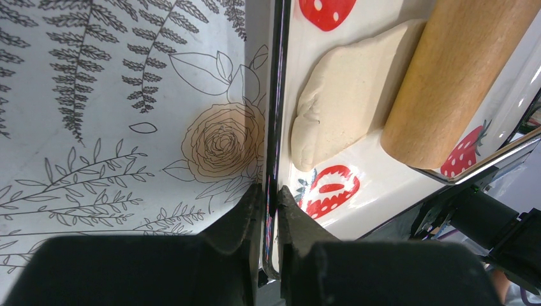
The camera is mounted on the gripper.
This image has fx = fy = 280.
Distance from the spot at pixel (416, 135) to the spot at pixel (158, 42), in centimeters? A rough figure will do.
Just about 14cm.
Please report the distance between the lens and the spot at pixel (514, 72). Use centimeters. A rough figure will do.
Somewhere near 26cm.
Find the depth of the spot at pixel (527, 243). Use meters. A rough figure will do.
0.30m or so.
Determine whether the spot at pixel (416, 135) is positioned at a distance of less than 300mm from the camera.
Yes
